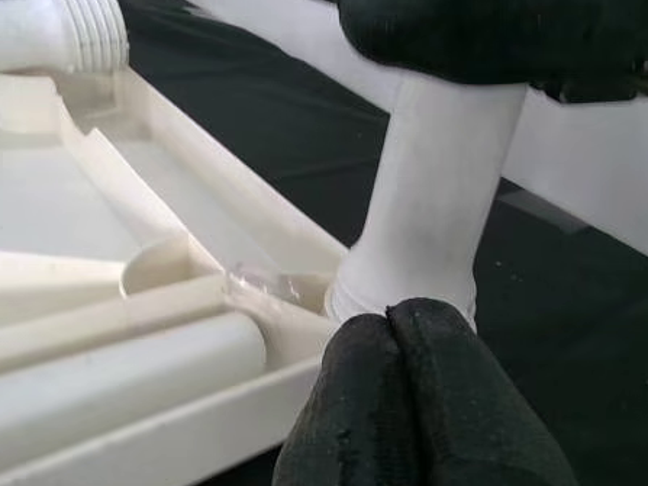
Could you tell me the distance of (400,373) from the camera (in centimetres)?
7.4

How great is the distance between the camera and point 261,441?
0.195 metres

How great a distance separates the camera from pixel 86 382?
0.575ft

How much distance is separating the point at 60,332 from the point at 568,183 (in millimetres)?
360

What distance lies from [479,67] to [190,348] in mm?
131

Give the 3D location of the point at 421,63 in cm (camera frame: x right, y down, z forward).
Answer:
(2.0, -3.6, 11.7)

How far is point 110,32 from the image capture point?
0.350 meters

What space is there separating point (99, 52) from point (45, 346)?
222 millimetres

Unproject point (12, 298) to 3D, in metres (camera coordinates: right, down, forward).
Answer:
(-0.114, 0.020, 0.219)

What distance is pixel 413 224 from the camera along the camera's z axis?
18.9 centimetres

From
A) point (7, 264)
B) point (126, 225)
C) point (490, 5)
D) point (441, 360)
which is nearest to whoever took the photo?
point (441, 360)

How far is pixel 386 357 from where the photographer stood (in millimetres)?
77

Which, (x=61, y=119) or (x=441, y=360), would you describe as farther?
(x=61, y=119)

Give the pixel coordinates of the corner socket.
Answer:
[400,292]

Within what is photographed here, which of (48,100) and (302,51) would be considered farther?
(302,51)

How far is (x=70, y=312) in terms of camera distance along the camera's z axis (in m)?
0.193

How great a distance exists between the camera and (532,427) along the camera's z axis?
63 mm

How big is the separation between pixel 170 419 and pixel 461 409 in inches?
4.91
